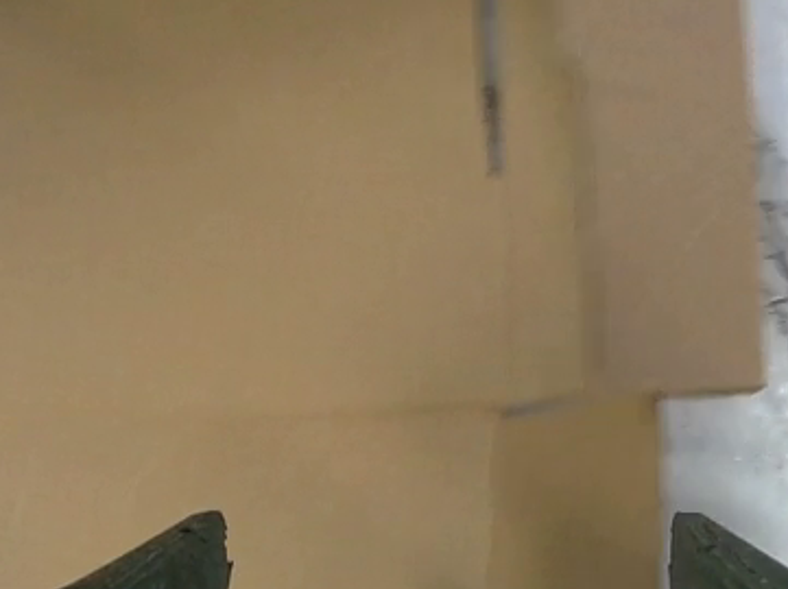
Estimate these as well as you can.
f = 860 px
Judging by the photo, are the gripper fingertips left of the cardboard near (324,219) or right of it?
Right
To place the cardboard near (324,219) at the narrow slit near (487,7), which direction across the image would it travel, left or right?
Right
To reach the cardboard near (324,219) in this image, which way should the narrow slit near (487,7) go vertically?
Down
